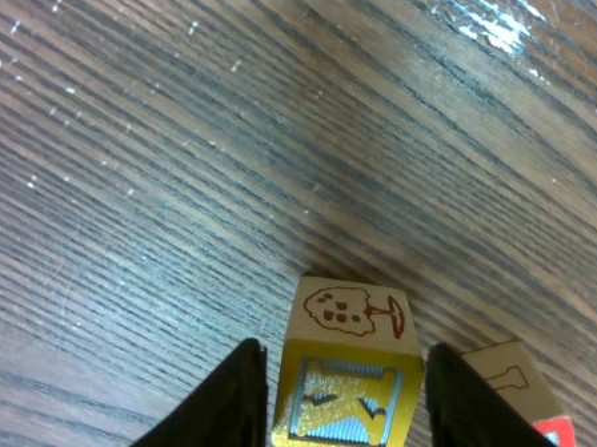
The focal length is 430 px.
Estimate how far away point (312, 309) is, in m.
0.103
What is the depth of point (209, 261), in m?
0.117
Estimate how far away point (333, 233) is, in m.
0.116
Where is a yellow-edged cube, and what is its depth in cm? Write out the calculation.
Pixel: (351, 379)
Opposite edges: (283, 360), (422, 378)
Apparent size = √((422 − 283)² + (378 − 360)²) = 140 px
True size ≈ 3.0 cm
Distance = focal length × true size ÷ apparent size = 430 × 3.0 ÷ 140 = 9.2 cm
